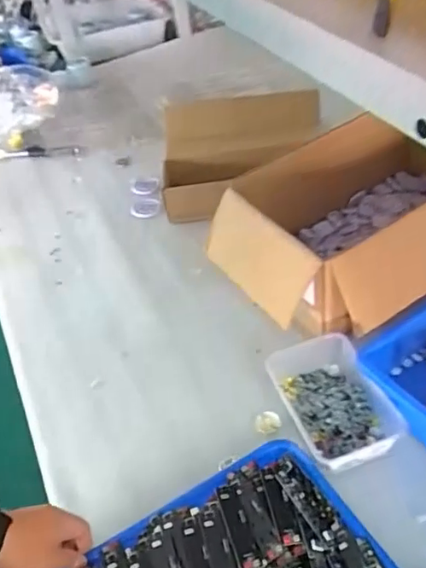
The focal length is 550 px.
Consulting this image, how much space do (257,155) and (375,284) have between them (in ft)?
1.65

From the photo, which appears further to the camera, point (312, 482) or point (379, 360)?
point (379, 360)

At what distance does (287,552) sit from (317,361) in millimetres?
265

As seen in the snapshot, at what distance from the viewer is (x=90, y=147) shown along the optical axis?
1272mm

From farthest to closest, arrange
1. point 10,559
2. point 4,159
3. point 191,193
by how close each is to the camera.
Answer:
point 4,159 → point 191,193 → point 10,559

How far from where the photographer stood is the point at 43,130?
1.25 metres

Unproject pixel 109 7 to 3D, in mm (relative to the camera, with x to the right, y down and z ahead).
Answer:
(-324, -873, 1829)

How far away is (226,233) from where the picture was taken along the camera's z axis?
2.519ft

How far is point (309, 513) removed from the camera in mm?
561

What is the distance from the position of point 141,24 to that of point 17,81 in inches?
19.22

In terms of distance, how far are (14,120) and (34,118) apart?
0.521 feet

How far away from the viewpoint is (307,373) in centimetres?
72.3

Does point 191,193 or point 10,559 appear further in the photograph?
point 191,193

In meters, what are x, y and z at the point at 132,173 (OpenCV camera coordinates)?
(-0.167, -0.231, 1.188)

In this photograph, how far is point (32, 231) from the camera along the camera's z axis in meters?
1.09

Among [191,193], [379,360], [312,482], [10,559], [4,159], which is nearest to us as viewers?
[10,559]

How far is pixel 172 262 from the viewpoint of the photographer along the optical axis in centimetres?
96.8

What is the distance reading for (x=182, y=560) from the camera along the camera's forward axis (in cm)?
53.0

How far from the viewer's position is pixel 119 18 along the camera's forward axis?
1.79m

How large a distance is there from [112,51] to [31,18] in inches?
13.19

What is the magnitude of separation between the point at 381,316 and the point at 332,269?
0.289 ft

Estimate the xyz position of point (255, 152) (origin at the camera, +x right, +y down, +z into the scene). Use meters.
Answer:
(0.084, -0.257, 1.096)
